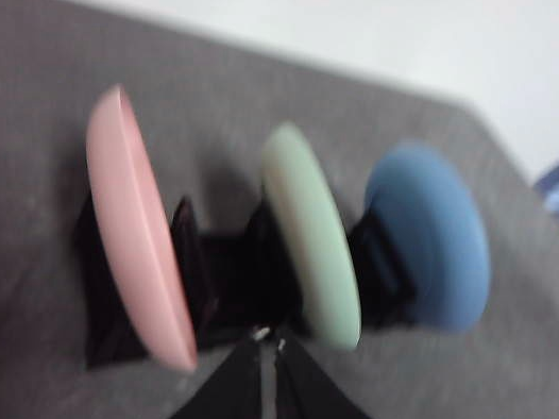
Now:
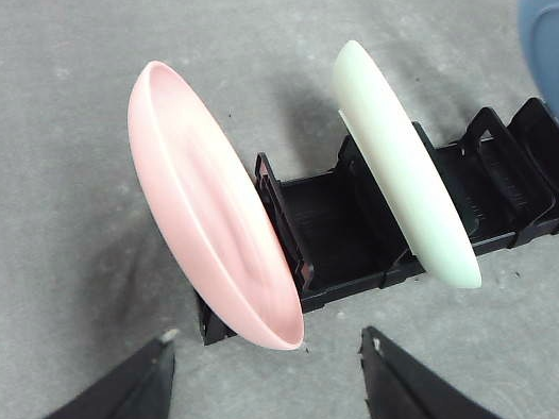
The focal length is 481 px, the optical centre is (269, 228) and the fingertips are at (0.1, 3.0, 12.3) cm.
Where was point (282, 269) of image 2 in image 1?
[182, 305]
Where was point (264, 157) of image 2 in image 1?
[188, 202]
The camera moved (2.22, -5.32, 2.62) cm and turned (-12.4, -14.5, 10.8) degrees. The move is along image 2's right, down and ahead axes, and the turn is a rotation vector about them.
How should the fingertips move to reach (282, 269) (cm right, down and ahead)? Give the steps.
Match in image 1: (182, 305)
Lens distortion: small
Without the rotation = (182, 305) rotated by (12.4, 14.5, -10.8) degrees = (311, 203)
Parallax in y = 203 - 269 = -66 px
Pixels from centre = 203 - 228 = -25 px
Depth = (focal length * move down - pixels from centre * move ahead) / parallax = (481 * (-5.32) - (-25) * 2.62) / (-66) = (-2558.92 - (-65.5)) / (-66) = -2493.42 / (-66) = 37.8 cm
Right of the camera = (x - centre x) * depth / focal length = (282 - 269) * 37.8 / 481 = 1.0 cm
Down from the camera = (y - centre y) * depth / focal length = (269 - 228) * 37.8 / 481 = 3.2 cm
Offset = (right, down, depth) - fingertips = (1.0, 3.2, 37.8) - (0.1, 3.0, 12.3) = (0.9, 0.2, 25.5) cm
Between the fingers? no
